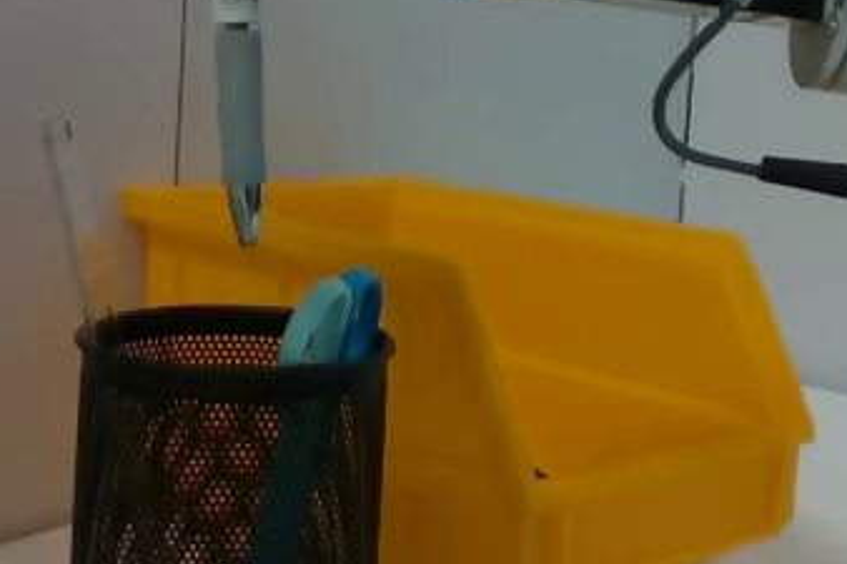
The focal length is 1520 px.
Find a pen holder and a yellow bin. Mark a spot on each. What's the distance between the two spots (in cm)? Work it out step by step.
Pen holder: pixel (191, 412), depth ≈ 36.2 cm
Yellow bin: pixel (597, 412), depth ≈ 56.5 cm
Gap across the image ≈ 12.0 cm
Depth gap = 56.5 − 36.2 = 20.3 cm
Distance = √(gap across the image² + depth gap²) = √(12.0² + 20.3²) = 23.6 cm
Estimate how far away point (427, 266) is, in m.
0.45
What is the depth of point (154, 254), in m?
0.56
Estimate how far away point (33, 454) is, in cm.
54.8
